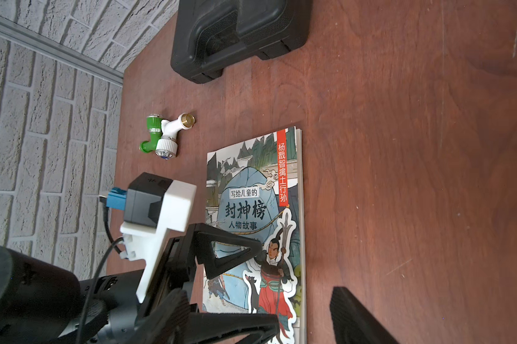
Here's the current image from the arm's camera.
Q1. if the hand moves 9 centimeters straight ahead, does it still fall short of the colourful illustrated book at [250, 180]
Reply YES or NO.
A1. YES

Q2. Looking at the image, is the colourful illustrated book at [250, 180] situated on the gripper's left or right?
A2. Left

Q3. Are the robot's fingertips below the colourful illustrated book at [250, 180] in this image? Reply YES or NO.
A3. YES

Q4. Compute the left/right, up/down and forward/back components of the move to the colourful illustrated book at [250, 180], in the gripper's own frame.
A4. Left 1.9 centimeters; down 4.0 centimeters; forward 20.1 centimeters

